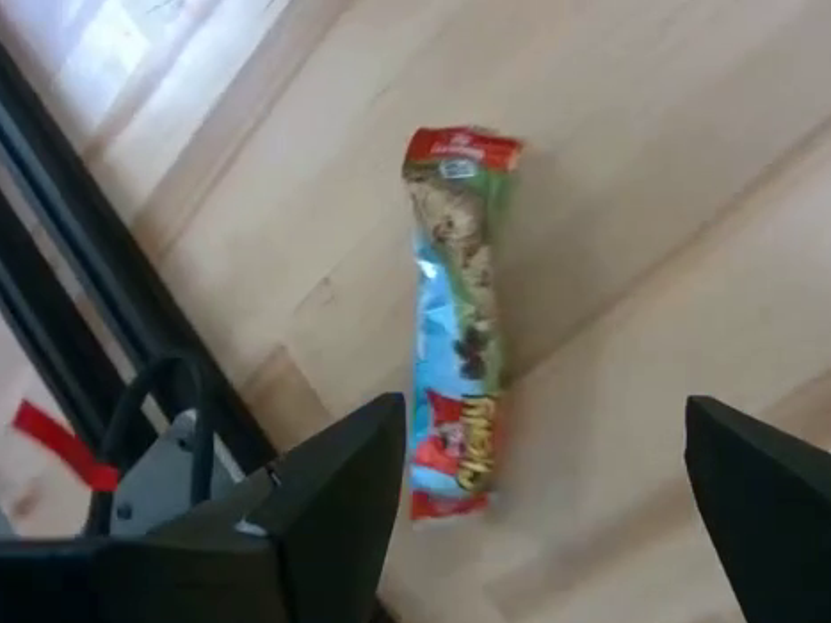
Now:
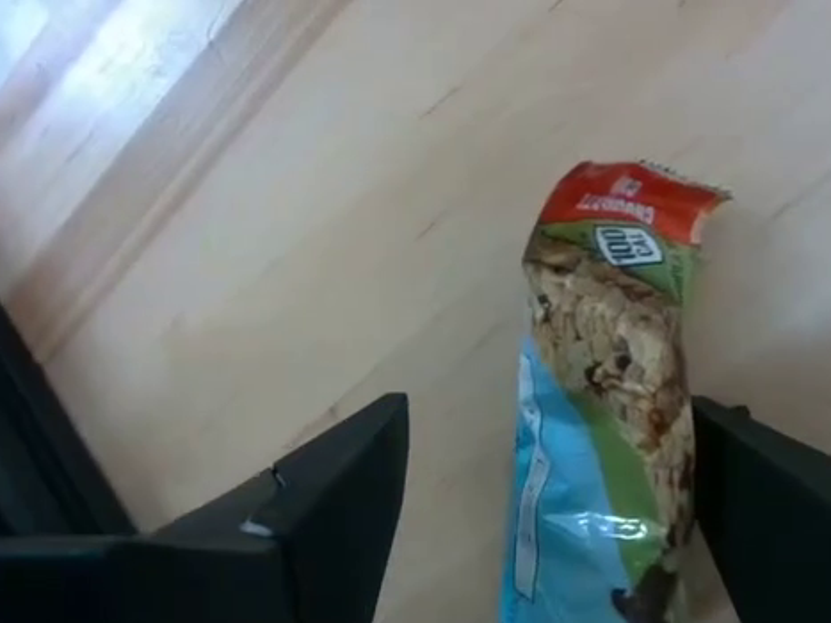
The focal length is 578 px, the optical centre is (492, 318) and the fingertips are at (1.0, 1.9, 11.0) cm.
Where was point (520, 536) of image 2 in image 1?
[419, 328]
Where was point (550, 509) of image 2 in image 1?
[429, 308]
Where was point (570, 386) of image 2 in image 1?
[431, 241]
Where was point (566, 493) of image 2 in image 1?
[435, 299]
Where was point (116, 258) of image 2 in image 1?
[195, 199]
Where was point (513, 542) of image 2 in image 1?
[416, 332]
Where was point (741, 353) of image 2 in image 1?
[537, 227]
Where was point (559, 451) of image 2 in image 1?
[430, 276]
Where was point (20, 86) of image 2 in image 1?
[132, 90]
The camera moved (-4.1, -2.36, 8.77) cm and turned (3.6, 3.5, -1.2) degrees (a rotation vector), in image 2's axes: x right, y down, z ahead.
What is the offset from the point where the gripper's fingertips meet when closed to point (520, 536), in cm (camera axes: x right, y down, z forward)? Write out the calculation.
In image 1: (419, 328)
Lens distortion: small
Corrected for the turn = (419, 328) rotated by (-3.6, -3.5, 1.2) degrees = (382, 363)
Parallax in y = 363 - 536 = -173 px
Pixels from centre = 363 - 318 = 45 px
Depth = (focal length * move down - pixels from centre * move ahead) / parallax = (578 * (-2.36) - 45 * 8.77) / (-173) = (-1364.08 - 394.65) / (-173) = -1758.73 / (-173) = 10.2 cm
Right of the camera = (x - centre x) * depth / focal length = (520 - 492) * 10.2 / 578 = 0.5 cm
Down from the camera = (y - centre y) * depth / focal length = (536 - 318) * 10.2 / 578 = 3.8 cm
From the fingertips = (right, down, depth) - fingertips = (0.5, 3.8, 10.2) - (1.0, 1.9, 11.0) = (-0.5, 1.9, -0.8) cm
If I closed now, would that point be between the fingertips? maybe
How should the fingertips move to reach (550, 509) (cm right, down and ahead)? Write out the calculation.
In image 1: (429, 308)
Lens distortion: small
Corrected for the turn = (429, 308) rotated by (-3.6, -3.5, 1.2) degrees = (393, 343)
Parallax in y = 343 - 509 = -166 px
Pixels from centre = 343 - 318 = 25 px
Depth = (focal length * move down - pixels from centre * move ahead) / parallax = (578 * (-2.36) - 25 * 8.77) / (-166) = (-1364.08 - 219.25) / (-166) = -1583.33 / (-166) = 9.5 cm
Right of the camera = (x - centre x) * depth / focal length = (550 - 492) * 9.5 / 578 = 1.0 cm
Down from the camera = (y - centre y) * depth / focal length = (509 - 318) * 9.5 / 578 = 3.1 cm
From the fingertips = (right, down, depth) - fingertips = (1.0, 3.1, 9.5) - (1.0, 1.9, 11.0) = (0.0, 1.2, -1.5) cm
If I closed now, would that point be between the fingertips? yes
